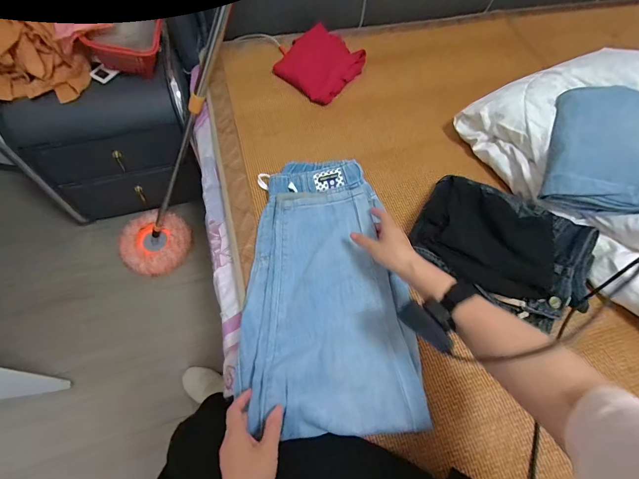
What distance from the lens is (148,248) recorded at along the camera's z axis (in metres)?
1.08

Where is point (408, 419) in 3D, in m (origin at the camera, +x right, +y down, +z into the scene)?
(0.119, 0.241, 0.441)

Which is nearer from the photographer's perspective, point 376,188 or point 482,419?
point 482,419

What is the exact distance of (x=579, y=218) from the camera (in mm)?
570

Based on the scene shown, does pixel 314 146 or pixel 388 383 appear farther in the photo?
pixel 314 146

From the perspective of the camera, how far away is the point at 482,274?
51.5 centimetres

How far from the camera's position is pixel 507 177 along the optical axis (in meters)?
0.66

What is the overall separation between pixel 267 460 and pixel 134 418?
2.900 ft

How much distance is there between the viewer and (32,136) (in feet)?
2.66

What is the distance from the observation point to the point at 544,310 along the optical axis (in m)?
0.49

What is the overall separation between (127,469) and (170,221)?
75.2cm

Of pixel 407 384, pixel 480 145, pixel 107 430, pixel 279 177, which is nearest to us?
pixel 407 384

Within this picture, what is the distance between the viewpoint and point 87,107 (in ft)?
2.75

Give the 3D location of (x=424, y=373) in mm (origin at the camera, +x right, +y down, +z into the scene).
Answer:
(156, 200, 491)

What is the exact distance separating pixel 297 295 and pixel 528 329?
31.1 centimetres

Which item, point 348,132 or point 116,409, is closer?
point 348,132

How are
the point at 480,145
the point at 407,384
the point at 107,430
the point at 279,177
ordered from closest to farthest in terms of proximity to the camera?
the point at 407,384
the point at 279,177
the point at 480,145
the point at 107,430

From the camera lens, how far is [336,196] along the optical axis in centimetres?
60.5

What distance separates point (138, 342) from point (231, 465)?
861mm

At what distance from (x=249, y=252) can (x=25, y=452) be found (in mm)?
874

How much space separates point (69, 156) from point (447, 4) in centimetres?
118.1

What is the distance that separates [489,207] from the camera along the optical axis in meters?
0.56

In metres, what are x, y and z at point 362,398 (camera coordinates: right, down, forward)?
(0.059, 0.220, 0.456)
